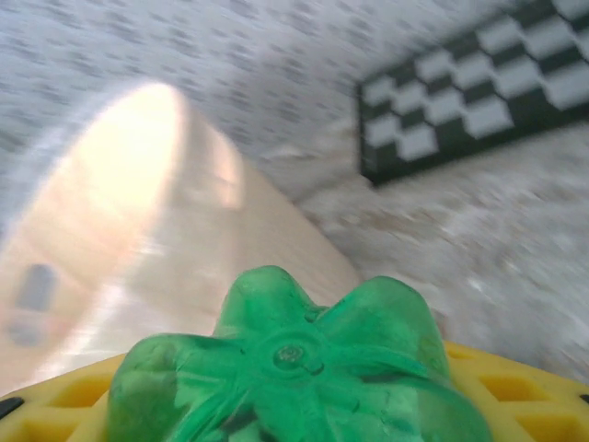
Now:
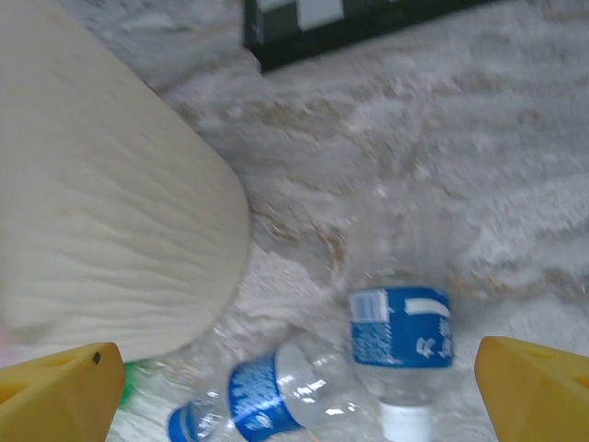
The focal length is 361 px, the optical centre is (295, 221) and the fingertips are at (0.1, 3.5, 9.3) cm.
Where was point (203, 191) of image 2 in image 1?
[337, 283]
